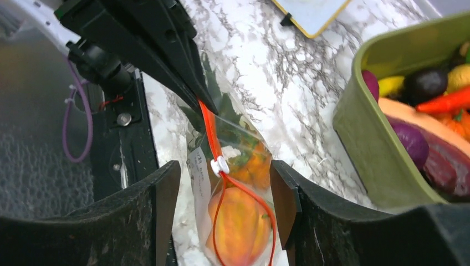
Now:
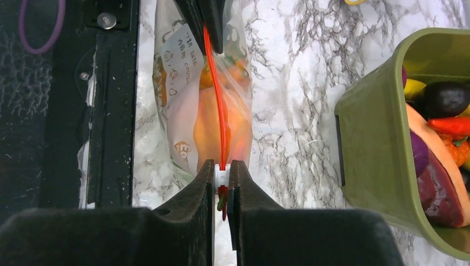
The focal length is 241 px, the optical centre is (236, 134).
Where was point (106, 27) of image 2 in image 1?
[124, 124]
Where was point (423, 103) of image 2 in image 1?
[408, 94]
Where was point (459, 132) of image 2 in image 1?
[450, 108]
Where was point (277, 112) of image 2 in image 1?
[281, 145]
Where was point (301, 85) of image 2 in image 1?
[295, 115]
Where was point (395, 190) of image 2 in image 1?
[404, 180]
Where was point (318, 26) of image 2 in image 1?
[292, 63]
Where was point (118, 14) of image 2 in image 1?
[131, 110]
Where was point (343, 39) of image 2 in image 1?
[318, 65]
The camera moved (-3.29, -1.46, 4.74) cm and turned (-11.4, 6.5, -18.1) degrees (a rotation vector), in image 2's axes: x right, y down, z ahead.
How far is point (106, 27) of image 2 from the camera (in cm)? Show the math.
Same point in image 1: (124, 124)
Lens distortion: small
Corrected for the turn = (124, 124) rotated by (11.4, -6.5, 18.1) degrees = (101, 30)
Shift in x = 101 - 106 = -5 px, too small to triangulate
Estimated depth ≈ 39.2 cm
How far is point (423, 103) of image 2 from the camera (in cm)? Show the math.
Same point in image 1: (408, 94)
Lens distortion: small
Corrected for the turn = (408, 94) rotated by (11.4, -6.5, 18.1) degrees = (385, 98)
Shift in x = 385 - 423 = -38 px
Pixels from centre = 385 - 236 = 149 px
Depth = (focal length * move right - pixels from centre * move ahead) / shift = (241 * (-3.29) - 149 * 4.74) / (-38) = (-792.89 - 706.26) / (-38) = -1499.15 / (-38) = 39.5 cm
